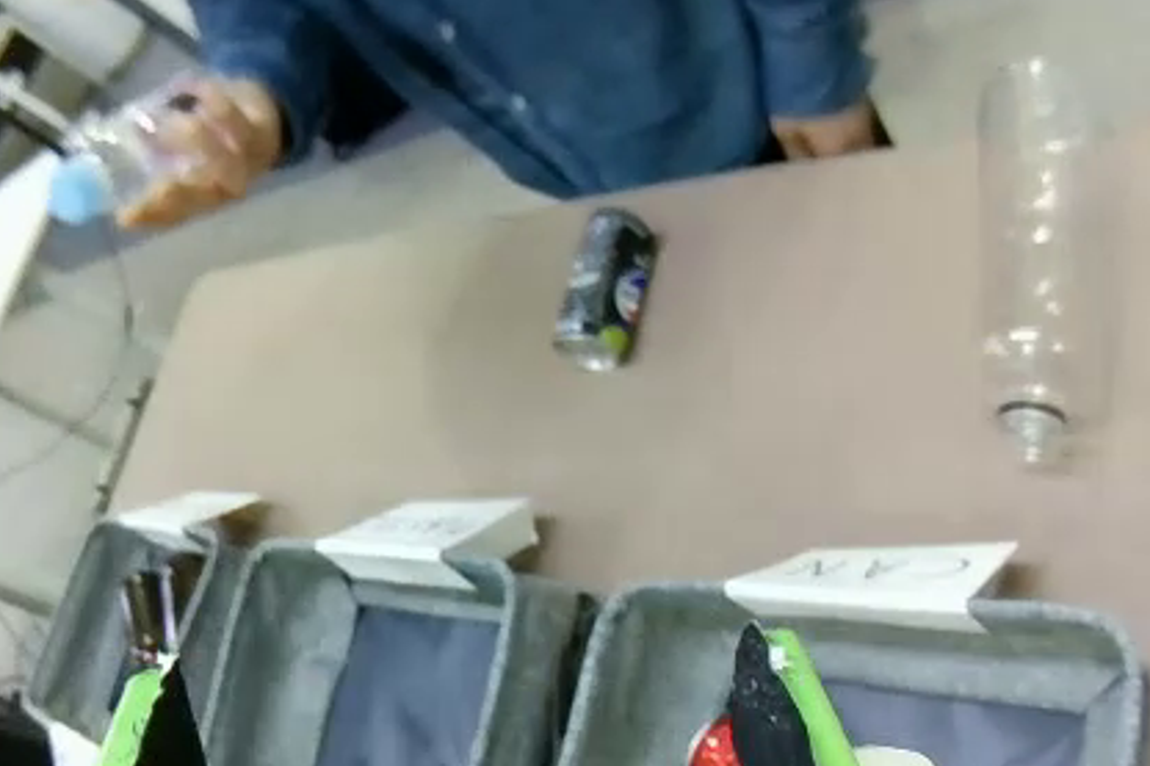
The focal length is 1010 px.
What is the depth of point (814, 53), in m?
0.640
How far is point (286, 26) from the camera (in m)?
0.762
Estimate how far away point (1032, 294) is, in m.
0.519
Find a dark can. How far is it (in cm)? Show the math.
Location: (604, 283)
Endpoints: (586, 368), (627, 210)
Span in pixels = √((627 − 586)² + (368 − 210)²) = 163 px
Real span ≈ 12.3 cm
Depth = focal length × real span ÷ span in pixels = 1010 × 12.3 ÷ 163 = 76.2 cm
